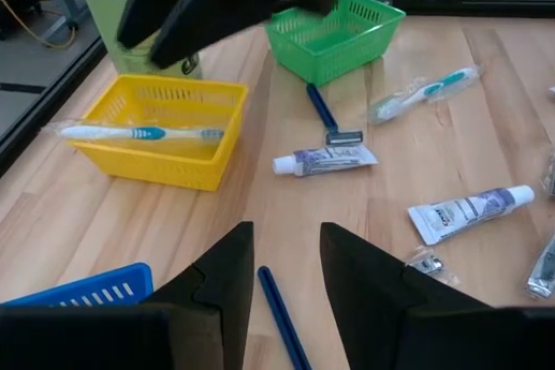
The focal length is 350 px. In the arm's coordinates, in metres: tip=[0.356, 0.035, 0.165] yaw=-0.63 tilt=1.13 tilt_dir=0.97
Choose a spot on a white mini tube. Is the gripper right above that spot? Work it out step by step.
White mini tube: at (441, 219)
Where the gripper would land: below the image
Error right in the image ≈ 0.134 m
Error up in the image ≈ 0.117 m
Image right, in the arm's axes = (cos(yaw), sin(yaw)) = (cos(-0.63), sin(-0.63)) = (0.808, -0.589)
Image up, in the arm's axes = (-sin(yaw), cos(yaw)) = (0.589, 0.808)
Move = error right × image right + error up × image up = 0.134 × (0.808, -0.589) + 0.117 × (0.589, 0.808) = (0.177, 0.016) m
Goal = tip + move = (0.356, 0.035) + (0.177, 0.016) = (0.533, 0.051) m
Length of the move = √(0.177² + 0.016²) = 0.178 m
Lined up (within 0.02 m)? 0.178 ≥ 0.02, so no
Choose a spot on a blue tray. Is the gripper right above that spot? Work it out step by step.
Blue tray: at (119, 287)
Where the gripper would land: below the image
Error right in the image ≈ -0.111 m
Error up in the image ≈ 0.048 m
Image right, in the arm's axes = (cos(yaw), sin(yaw)) = (cos(-0.63), sin(-0.63)) = (0.808, -0.589)
Image up, in the arm's axes = (-sin(yaw), cos(yaw)) = (0.589, 0.808)
Move = error right × image right + error up × image up = -0.111 × (0.808, -0.589) + 0.048 × (0.589, 0.808) = (-0.061, 0.104) m
Goal = tip + move = (0.356, 0.035) + (-0.061, 0.104) = (0.295, 0.139) m
Length of the move = √((-0.061)² + 0.104²) = 0.121 m
Lined up (within 0.02 m)? 0.121 ≥ 0.02, so no
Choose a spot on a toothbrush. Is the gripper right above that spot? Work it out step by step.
Toothbrush: at (396, 103)
Where the gripper would land: below the image
Error right in the image ≈ 0.140 m
Error up in the image ≈ 0.282 m
Image right, in the arm's axes = (cos(yaw), sin(yaw)) = (cos(-0.63), sin(-0.63)) = (0.808, -0.589)
Image up, in the arm's axes = (-sin(yaw), cos(yaw)) = (0.589, 0.808)
Move = error right × image right + error up × image up = 0.140 × (0.808, -0.589) + 0.282 × (0.589, 0.808) = (0.279, 0.145) m
Goal = tip + move = (0.356, 0.035) + (0.279, 0.145) = (0.635, 0.180) m
Length of the move = √(0.279² + 0.145²) = 0.314 m
Lined up (within 0.02 m)? 0.314 ≥ 0.02, so no
